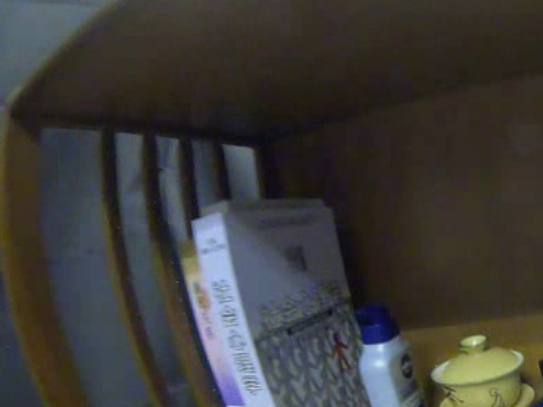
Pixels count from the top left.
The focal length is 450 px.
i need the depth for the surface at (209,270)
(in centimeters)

35.8 cm

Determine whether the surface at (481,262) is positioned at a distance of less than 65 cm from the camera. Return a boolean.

True

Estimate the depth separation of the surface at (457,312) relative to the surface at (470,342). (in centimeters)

9.3 cm

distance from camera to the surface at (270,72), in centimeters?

37.9 cm

